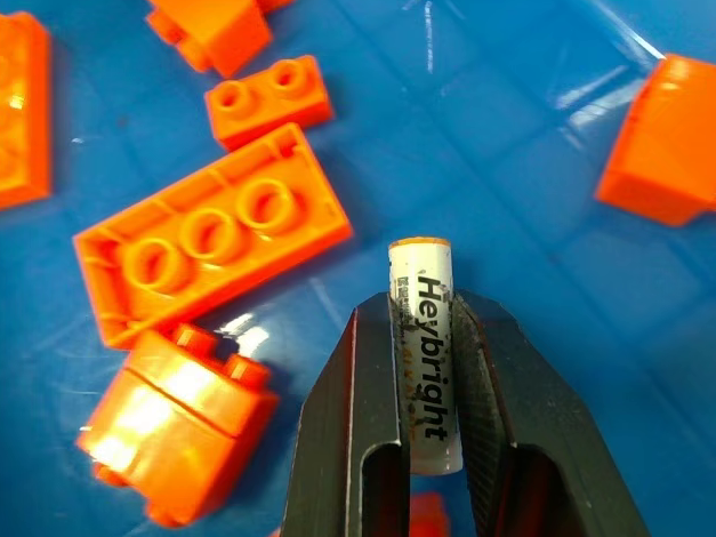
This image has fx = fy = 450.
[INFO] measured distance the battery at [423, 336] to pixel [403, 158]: 5.8 cm
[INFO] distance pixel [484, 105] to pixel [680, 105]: 4.7 cm
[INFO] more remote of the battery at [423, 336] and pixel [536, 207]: pixel [536, 207]
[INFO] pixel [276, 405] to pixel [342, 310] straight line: 2.8 cm
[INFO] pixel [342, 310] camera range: 11.6 cm
